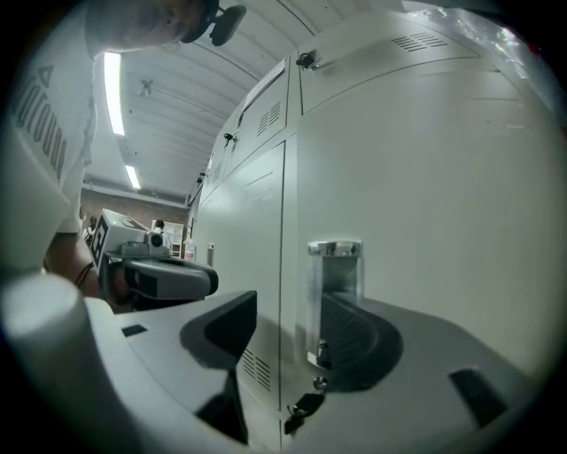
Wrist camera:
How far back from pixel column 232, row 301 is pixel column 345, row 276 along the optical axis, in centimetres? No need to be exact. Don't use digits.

Two centimetres.

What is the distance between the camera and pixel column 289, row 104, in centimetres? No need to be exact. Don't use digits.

Nineteen centimetres.

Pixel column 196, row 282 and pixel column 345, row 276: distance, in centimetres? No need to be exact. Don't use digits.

Twelve centimetres.

